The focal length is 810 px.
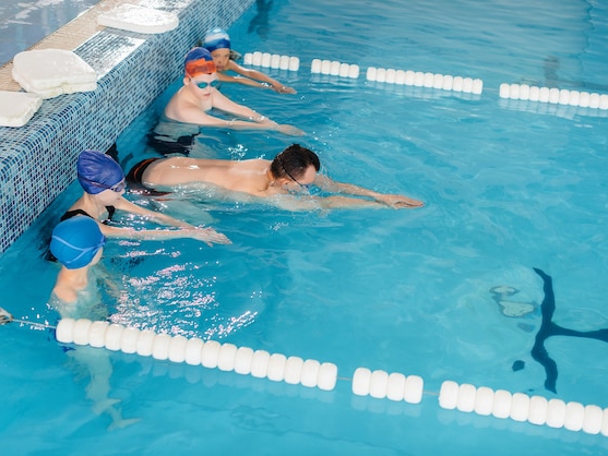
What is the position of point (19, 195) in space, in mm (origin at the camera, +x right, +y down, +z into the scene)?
(-1580, -179, 4534)

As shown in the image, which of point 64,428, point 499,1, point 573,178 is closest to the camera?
point 64,428

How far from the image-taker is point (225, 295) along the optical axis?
14.4 ft

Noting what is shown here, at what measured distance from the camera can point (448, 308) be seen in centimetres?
450

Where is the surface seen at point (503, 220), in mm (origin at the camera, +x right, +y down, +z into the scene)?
(1307, -46, 5314)

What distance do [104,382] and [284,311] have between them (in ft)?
3.37

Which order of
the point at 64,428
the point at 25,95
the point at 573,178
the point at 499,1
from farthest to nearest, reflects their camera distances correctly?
1. the point at 499,1
2. the point at 573,178
3. the point at 25,95
4. the point at 64,428

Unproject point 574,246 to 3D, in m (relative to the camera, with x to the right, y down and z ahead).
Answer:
(1.72, 0.11, 5.14)

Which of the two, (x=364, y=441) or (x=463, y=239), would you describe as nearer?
(x=364, y=441)

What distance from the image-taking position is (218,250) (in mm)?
4709

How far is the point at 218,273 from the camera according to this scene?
4.53 metres

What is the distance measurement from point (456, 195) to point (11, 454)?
3295 millimetres

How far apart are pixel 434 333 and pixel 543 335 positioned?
1.92ft

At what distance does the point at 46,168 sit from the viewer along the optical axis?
189 inches

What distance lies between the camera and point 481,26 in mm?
8791

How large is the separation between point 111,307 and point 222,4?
4.68 metres

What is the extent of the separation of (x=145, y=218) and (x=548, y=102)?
403 centimetres

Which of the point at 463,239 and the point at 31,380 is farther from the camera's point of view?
the point at 463,239

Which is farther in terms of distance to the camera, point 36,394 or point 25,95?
point 25,95

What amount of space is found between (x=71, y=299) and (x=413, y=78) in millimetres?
4330

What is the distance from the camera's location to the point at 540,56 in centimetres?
814

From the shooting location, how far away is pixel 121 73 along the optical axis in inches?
226

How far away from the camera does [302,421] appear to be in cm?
373
